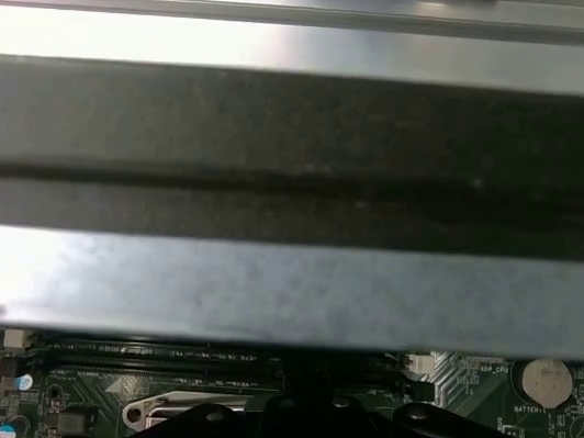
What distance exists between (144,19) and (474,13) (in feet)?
0.55

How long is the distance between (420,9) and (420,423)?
192 mm

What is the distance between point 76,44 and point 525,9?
230mm

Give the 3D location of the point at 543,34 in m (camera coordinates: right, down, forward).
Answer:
(0.130, -0.095, 0.224)

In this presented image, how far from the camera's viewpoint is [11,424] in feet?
0.53

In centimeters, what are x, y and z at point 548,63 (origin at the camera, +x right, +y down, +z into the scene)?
(13.1, -8.0, 22.3)

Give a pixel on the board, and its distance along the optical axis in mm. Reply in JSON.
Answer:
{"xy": [96, 401], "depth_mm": 168}

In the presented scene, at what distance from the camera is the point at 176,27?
0.700ft

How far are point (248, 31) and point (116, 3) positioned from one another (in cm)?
6.8

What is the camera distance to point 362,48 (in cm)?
21.8

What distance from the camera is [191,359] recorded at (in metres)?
0.17

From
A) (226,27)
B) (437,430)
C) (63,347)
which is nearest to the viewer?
(437,430)

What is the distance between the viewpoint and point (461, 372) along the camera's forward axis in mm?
177

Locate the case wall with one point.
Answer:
[281,290]

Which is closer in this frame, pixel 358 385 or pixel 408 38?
pixel 358 385

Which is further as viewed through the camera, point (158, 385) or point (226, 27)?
point (226, 27)

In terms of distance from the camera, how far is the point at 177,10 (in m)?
0.21

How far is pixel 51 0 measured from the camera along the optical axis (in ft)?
0.69

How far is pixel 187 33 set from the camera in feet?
0.70
